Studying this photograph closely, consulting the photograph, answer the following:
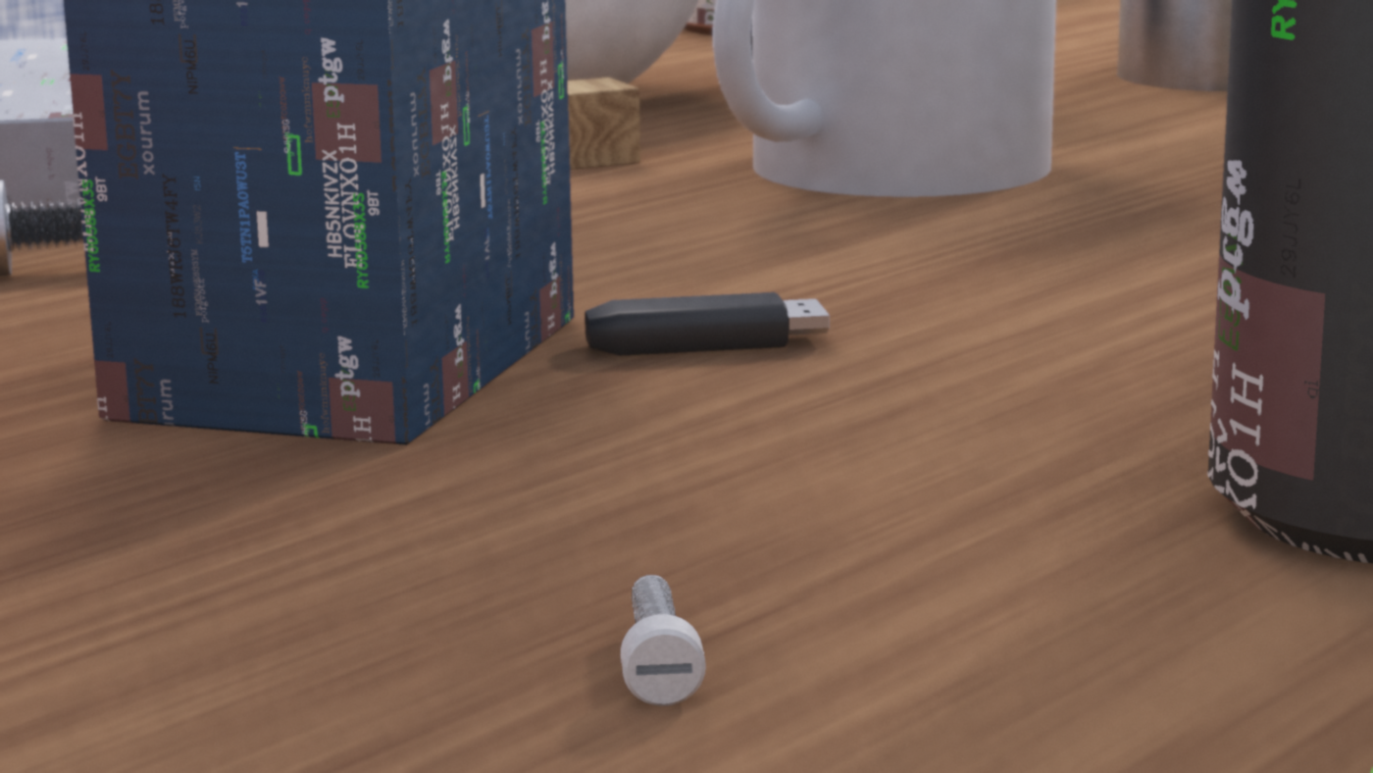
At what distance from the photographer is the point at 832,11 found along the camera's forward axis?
64.2 centimetres

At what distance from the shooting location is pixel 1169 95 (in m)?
0.803

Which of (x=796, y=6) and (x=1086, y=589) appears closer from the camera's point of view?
(x=1086, y=589)

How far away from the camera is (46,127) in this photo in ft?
2.025

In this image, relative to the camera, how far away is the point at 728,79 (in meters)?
0.625

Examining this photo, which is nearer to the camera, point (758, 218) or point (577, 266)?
point (577, 266)

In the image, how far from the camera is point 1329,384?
0.367 metres

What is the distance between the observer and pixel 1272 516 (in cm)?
37.9

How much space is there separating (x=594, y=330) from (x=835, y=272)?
0.300 feet

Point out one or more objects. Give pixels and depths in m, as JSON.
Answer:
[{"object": "cube", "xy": [603, 123], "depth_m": 0.693}, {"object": "bolt", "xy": [660, 647], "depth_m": 0.324}]

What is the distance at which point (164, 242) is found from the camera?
0.444 meters

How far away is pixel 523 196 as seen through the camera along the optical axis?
491 mm

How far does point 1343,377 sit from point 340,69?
0.594 ft

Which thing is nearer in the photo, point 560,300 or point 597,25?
point 560,300

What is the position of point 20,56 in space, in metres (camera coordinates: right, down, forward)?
(-0.202, -0.100, 0.724)

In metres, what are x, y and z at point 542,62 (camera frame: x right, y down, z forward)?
(-0.030, -0.068, 0.497)

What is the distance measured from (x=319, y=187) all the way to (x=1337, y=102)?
0.593ft

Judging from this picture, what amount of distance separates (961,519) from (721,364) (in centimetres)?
10.4
